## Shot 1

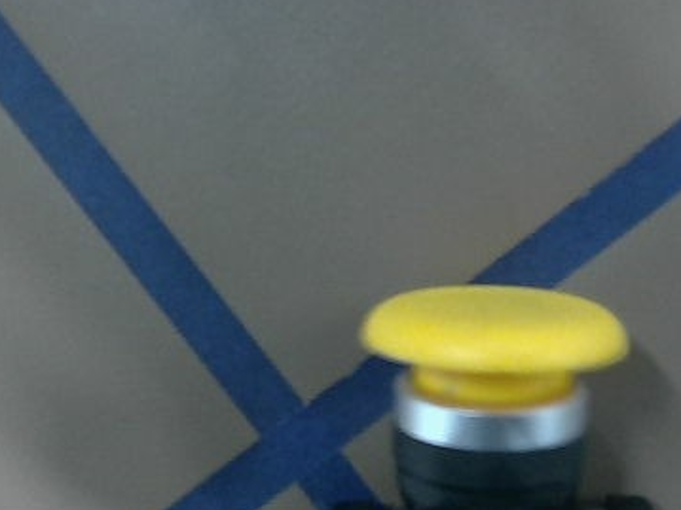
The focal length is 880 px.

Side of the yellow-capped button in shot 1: right.
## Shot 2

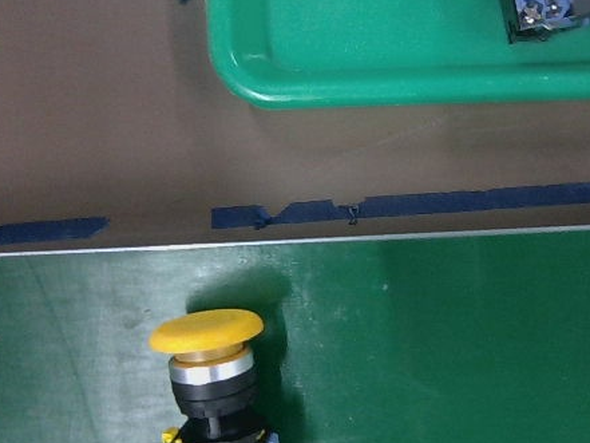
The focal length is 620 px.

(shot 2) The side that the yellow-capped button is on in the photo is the left.
